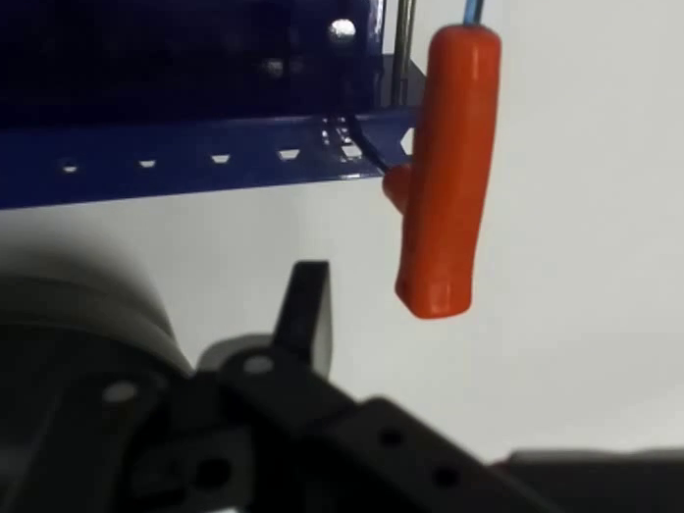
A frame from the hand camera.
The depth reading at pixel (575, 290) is 39.9 centimeters.
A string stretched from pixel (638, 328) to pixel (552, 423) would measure 8.9 centimeters.
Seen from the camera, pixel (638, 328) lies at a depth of 43.1 centimeters.
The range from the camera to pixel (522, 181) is 34.8 centimeters.
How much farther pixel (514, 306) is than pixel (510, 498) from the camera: 31.9 centimeters.
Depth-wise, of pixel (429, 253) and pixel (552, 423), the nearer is pixel (429, 253).
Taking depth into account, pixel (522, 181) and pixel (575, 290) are 8.8 centimeters apart.
